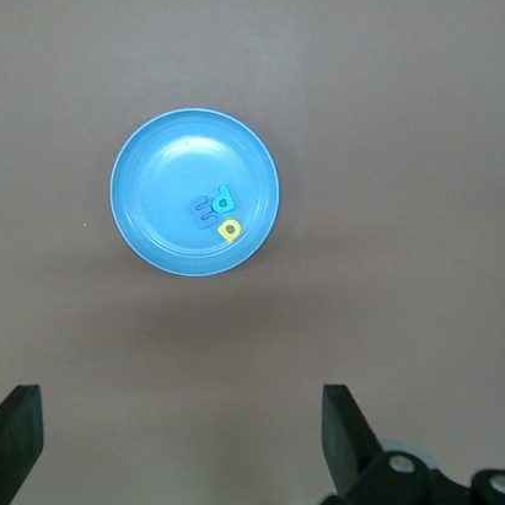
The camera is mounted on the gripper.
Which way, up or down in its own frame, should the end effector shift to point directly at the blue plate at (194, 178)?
up
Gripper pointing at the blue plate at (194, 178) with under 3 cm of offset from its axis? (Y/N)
N
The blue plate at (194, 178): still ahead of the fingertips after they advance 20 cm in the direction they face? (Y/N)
Y
